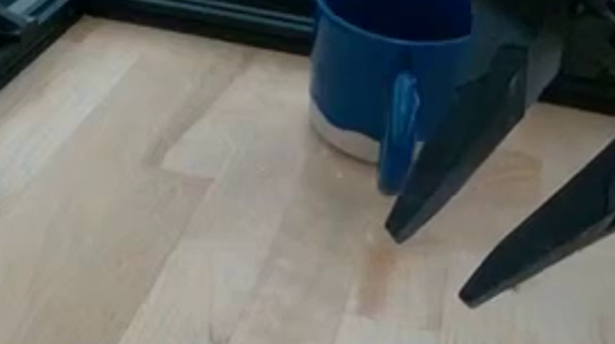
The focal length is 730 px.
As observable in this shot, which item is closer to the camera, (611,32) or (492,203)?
(611,32)

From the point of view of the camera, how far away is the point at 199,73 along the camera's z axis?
0.514 m

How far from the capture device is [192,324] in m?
0.340

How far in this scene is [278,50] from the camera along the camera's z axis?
544mm

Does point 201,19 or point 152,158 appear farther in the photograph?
point 201,19

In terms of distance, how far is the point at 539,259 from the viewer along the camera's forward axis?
15.8 cm

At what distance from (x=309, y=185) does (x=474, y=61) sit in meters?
0.256

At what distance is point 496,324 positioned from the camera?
1.135ft

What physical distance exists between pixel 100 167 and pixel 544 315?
258mm

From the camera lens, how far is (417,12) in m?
0.464

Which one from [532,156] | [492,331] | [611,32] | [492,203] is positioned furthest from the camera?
[532,156]

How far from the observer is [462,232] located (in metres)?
0.398

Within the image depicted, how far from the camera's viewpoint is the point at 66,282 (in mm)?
358

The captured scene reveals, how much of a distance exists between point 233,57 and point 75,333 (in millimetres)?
258

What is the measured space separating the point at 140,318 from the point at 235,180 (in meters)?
0.110

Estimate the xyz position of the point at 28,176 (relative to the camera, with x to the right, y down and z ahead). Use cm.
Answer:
(-15.4, 0.4, 42.0)

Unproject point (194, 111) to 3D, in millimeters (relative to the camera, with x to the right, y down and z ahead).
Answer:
(-71, -38, 479)

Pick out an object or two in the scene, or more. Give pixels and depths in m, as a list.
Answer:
- dark blue mug [390,57]: 0.389 m
